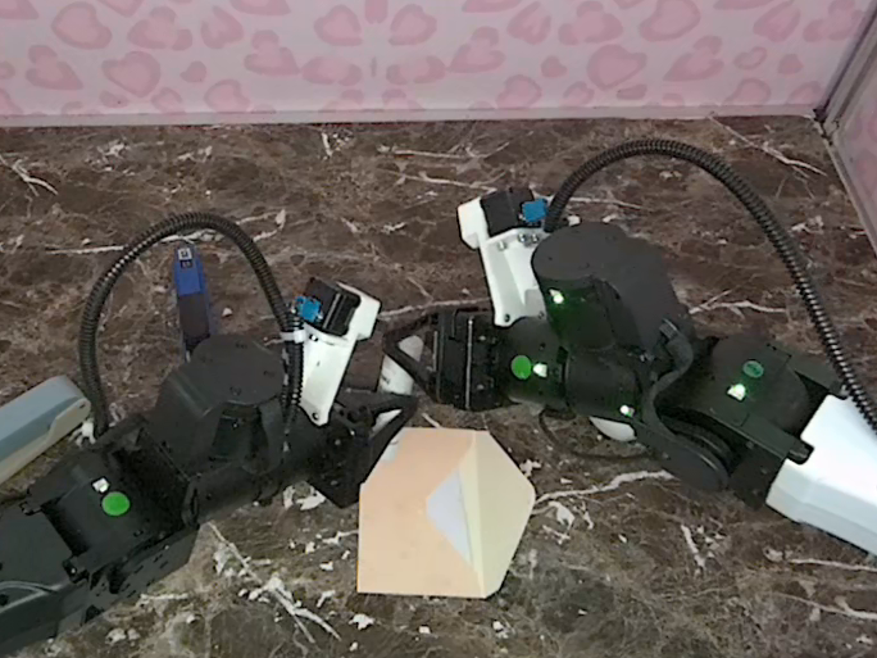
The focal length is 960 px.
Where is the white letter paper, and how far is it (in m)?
(444, 504), 0.911 m
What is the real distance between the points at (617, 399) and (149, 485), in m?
0.286
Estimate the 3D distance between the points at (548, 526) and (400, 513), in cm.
13.7
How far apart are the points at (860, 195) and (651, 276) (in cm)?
84.0
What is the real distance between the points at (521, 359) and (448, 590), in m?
0.350
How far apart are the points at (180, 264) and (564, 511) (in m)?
0.468
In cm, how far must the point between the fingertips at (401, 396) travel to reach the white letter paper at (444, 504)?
23.2
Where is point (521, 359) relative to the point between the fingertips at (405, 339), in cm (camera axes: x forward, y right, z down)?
-10.7, 6.5, -0.2
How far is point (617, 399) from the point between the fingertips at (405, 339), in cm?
19.3
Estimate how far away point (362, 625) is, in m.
0.840
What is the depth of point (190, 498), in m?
0.567
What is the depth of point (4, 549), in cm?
51.6
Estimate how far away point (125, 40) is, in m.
1.174
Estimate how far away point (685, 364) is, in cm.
53.8
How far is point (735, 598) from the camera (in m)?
0.852
